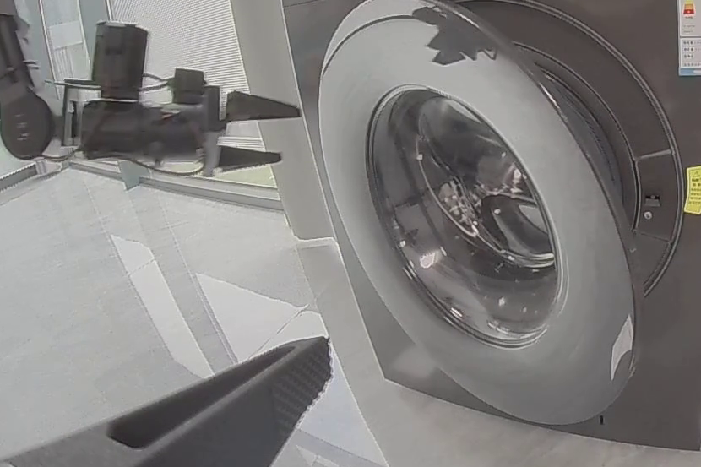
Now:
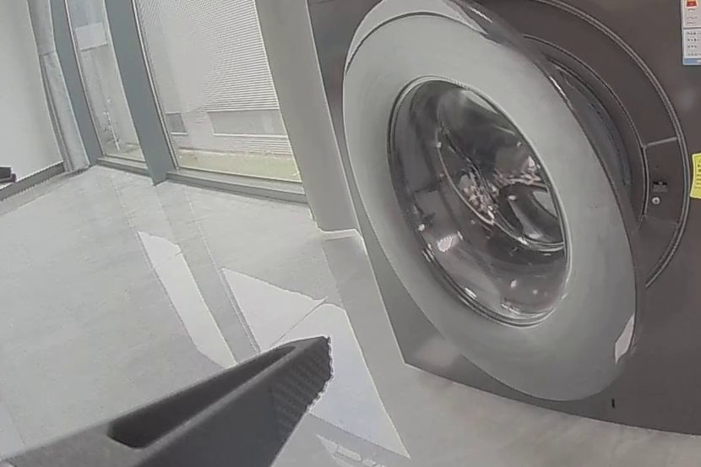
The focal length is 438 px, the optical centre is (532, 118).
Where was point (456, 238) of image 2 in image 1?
[439, 254]
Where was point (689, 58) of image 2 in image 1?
[685, 68]
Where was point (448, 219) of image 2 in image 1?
[431, 234]
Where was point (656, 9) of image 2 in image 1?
[651, 16]
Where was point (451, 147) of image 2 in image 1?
[432, 158]
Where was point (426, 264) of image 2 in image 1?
[407, 281]
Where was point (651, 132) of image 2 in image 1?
[644, 144]
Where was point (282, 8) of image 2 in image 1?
[257, 9]
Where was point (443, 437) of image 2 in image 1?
[426, 455]
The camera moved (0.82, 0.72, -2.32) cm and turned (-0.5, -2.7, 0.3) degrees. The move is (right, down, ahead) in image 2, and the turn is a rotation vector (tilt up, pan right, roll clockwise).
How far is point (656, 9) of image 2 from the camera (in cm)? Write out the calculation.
Same point in image 1: (651, 16)
Lens distortion: small
Corrected for the turn = (651, 16) rotated by (0.5, 2.7, -0.3) degrees = (673, 10)
Shift in x = 673 - 656 = 17 px
Pixels from centre = 673 - 532 = 141 px
Depth = (focal length × move right - pixels from centre × move ahead) / shift = (438 × 0.82 - 141 × (-2.32)) / 17 = (359.16 - (-327.12)) / 17 = 686.28 / 17 = 40.4 cm
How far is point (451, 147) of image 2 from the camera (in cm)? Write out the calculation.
Same point in image 1: (432, 158)
Lens distortion: small
Corrected for the turn = (432, 158) rotated by (0.5, 2.7, -0.3) degrees = (454, 154)
Shift in y = 154 - 147 = 7 px, too small to triangulate
Depth by eye ≈ 61.2 cm
